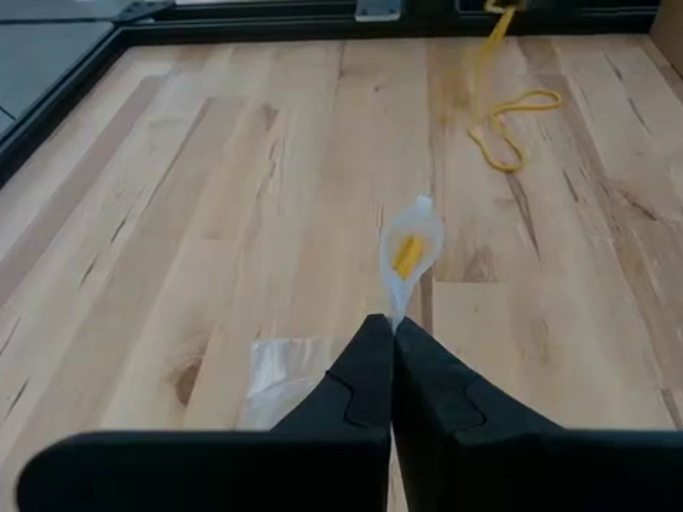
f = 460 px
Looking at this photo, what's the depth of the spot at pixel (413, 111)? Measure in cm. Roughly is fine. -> ~42 centimetres
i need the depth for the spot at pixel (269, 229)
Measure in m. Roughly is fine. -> ~0.33 metres
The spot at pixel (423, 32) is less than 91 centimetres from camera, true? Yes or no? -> yes
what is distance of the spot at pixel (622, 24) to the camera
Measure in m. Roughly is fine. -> ~0.49 metres
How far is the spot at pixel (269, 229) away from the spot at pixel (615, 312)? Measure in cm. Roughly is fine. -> ~23 centimetres
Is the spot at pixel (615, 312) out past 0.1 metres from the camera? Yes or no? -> yes
